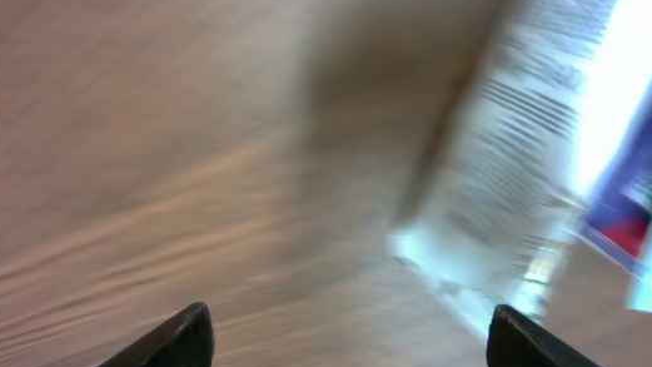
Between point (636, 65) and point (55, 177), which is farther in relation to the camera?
point (55, 177)

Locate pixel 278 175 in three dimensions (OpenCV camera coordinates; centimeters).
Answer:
(-2.3, -0.4, 20.0)

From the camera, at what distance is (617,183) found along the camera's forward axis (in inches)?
5.05

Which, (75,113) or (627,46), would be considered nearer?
(627,46)

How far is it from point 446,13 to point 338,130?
67 millimetres

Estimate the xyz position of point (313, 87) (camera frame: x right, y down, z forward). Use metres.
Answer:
(-0.005, -0.043, 0.180)

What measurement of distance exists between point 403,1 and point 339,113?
5.3 centimetres

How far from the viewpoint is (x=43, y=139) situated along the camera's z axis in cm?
20.8

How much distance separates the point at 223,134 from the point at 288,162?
0.033 metres

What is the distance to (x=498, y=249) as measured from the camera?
6.00 inches

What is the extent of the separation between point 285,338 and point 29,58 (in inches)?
7.64

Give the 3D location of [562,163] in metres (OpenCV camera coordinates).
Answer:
(0.081, -0.007, 0.133)

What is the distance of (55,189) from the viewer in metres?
0.220

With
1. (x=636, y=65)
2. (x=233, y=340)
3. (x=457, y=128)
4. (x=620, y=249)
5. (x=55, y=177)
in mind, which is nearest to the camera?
(x=636, y=65)

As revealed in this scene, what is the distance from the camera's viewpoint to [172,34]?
17.9cm

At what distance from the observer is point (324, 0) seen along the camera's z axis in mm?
165

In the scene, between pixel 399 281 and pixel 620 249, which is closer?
pixel 620 249

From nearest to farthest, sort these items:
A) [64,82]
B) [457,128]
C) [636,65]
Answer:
[636,65] < [457,128] < [64,82]

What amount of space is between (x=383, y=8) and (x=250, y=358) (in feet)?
0.695

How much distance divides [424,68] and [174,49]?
4.32 inches

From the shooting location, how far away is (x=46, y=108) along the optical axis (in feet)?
0.660

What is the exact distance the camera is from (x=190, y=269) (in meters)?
0.230

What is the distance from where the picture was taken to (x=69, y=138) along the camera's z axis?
0.677 feet
